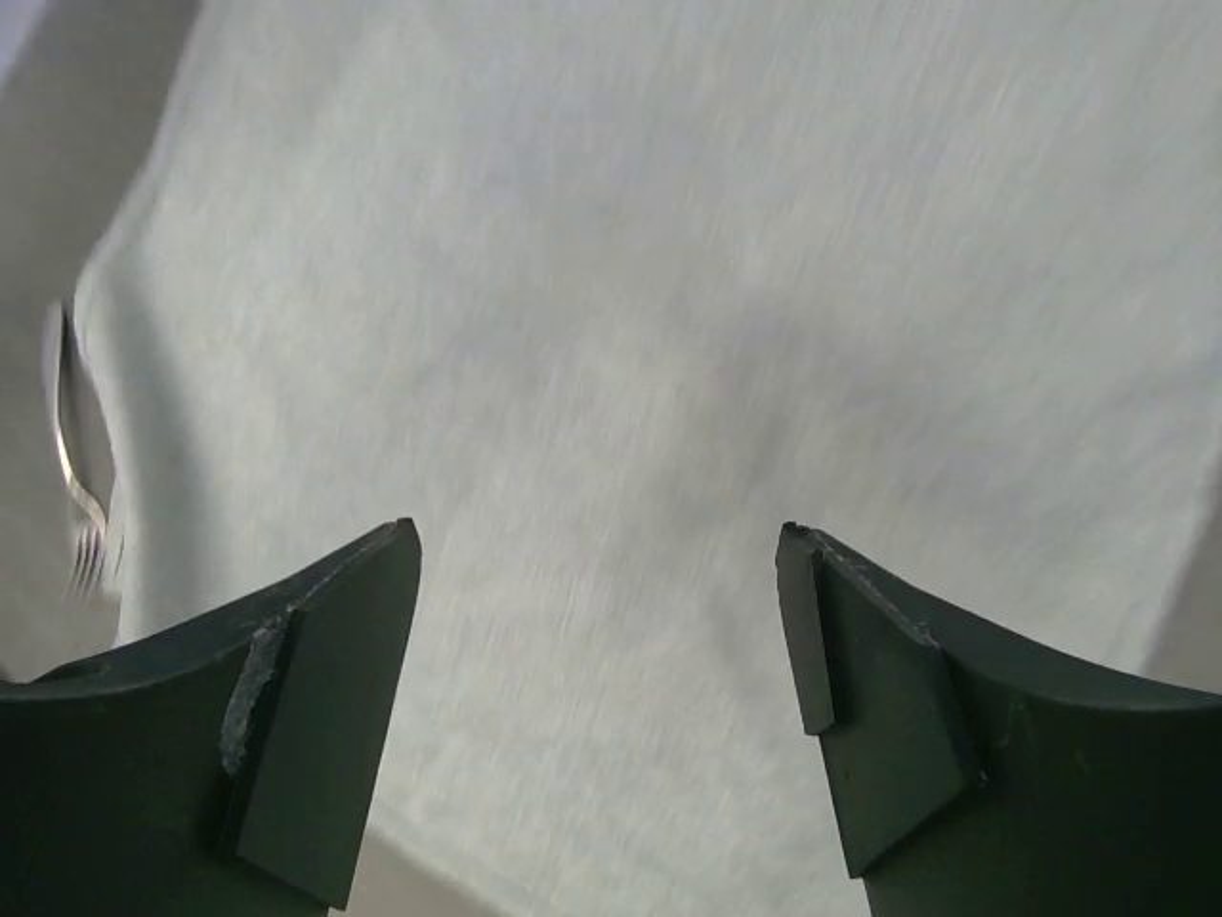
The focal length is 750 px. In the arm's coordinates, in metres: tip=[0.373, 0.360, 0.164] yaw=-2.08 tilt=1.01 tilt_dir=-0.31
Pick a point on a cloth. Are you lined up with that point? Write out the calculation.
Cloth: pixel (596, 287)
Where the gripper would land if lowered straight down: (715, 543)
Gap right in the picture ~ -0.048 m
Gap up in the picture ~ 0.104 m
Picture right, in the arm's axes = (cos(yaw), sin(yaw)) = (cos(-2.08), sin(-2.08)) = (-0.487, -0.873)
Picture up, in the arm's axes = (-sin(yaw), cos(yaw)) = (0.873, -0.487)
Move = gap right * picture right + gap up * picture up = -0.048 * (-0.487, -0.873) + 0.104 * (0.873, -0.487) = (0.114, -0.009) m
Goal = tip + move = (0.373, 0.360) + (0.114, -0.009) = (0.487, 0.351) m
Distance to move = sqrt(0.114**2 + (-0.009)**2) = 0.114 m
Lined up (within 0.02 m)? 0.114 >= 0.02, so no
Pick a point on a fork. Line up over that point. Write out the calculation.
Fork: pixel (86, 511)
Where the gripper would land if lowered straight down: (715, 543)
Gap right in the picture ~ -0.322 m
Gap up in the picture ~ 0.012 m
Picture right, in the arm's axes = (cos(yaw), sin(yaw)) = (cos(-2.08), sin(-2.08)) = (-0.487, -0.873)
Picture up, in the arm's axes = (-sin(yaw), cos(yaw)) = (0.873, -0.487)
Move = gap right * picture right + gap up * picture up = -0.322 * (-0.487, -0.873) + 0.012 * (0.873, -0.487) = (0.167, 0.275) m
Goal = tip + move = (0.373, 0.360) + (0.167, 0.275) = (0.540, 0.635) m
Distance to move = sqrt(0.167**2 + 0.275**2) = 0.322 m
Already lined up (within 0.02 m)? 0.322 >= 0.02, so no
